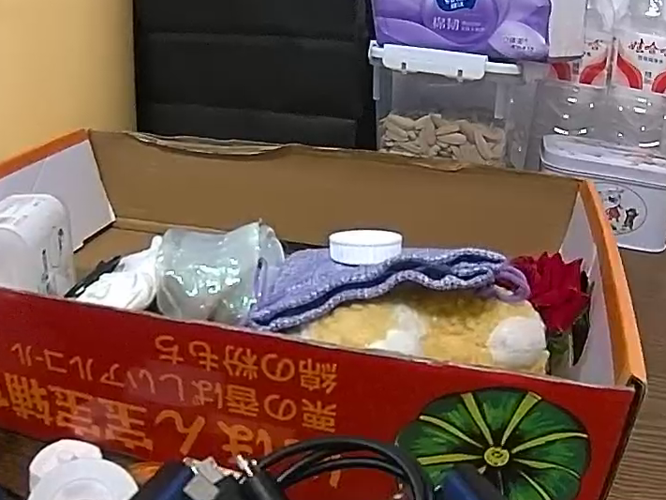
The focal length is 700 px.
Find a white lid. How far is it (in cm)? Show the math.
Pixel: (377, 239)
Edge pixels: (329, 247), (402, 247)
Span in pixels = 402 - 329 = 73 px
Physical span: about 3.0 cm
Distance = focal length * physical span / span in pixels = 700 * 3.0 / 73 = 28.8 cm
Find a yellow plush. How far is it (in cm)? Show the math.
Pixel: (461, 328)
Edge pixels: (334, 310), (545, 337)
Span in pixels = sqrt((545 - 334)^2 + (337 - 310)^2) = 213 px
Physical span: about 7.7 cm
Distance = focal length * physical span / span in pixels = 700 * 7.7 / 213 = 25.3 cm
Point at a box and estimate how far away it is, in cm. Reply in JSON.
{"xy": [45, 366], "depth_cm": 23.8}
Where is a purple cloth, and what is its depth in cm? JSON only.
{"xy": [310, 285], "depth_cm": 24.8}
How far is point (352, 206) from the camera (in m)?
0.422
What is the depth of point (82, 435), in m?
0.251
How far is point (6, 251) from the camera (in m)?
0.288
